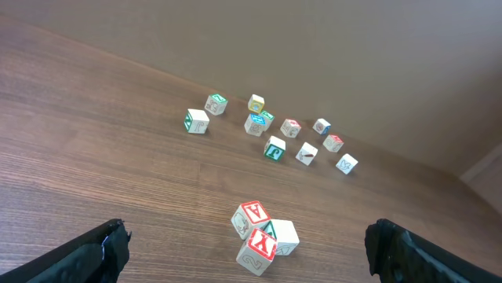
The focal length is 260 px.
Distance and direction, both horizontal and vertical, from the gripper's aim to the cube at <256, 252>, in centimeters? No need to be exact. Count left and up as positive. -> -1, -14
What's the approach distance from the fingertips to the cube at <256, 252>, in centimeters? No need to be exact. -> 11
